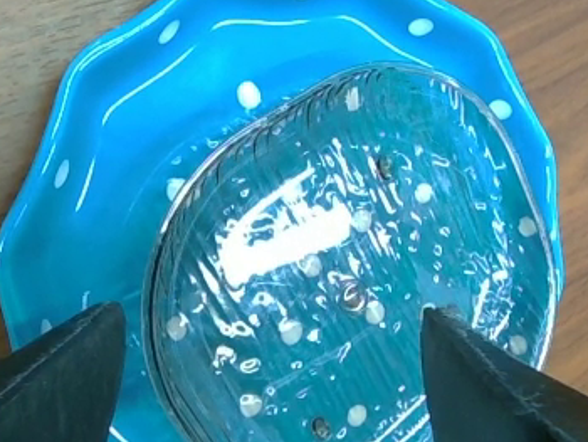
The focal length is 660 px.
**Question:** Is it the case that the point at (419, 2) is closer to the camera than the point at (19, 246)?
**Answer:** nope

**Question:** Tell me the distance between the camera and the point at (304, 335). Measure in cm. Reply in plain English.
**Answer:** Roughly 20.4 centimeters from the viewpoint.

**Question:** Estimate the camera's range to the point at (84, 147). Measure in cm. Reply in plain English.
**Answer:** It's 17.5 centimeters away.

